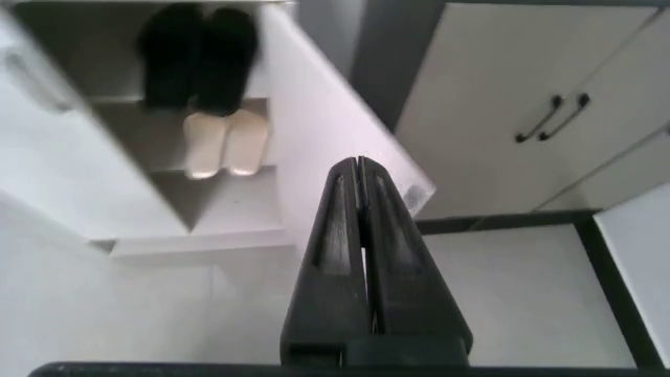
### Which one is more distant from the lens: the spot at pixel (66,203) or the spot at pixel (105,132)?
spot at pixel (66,203)

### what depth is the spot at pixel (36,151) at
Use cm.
54.2

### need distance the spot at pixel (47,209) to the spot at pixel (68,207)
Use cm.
4.4

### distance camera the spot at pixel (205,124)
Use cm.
75.4

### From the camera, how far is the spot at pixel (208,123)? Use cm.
75.4

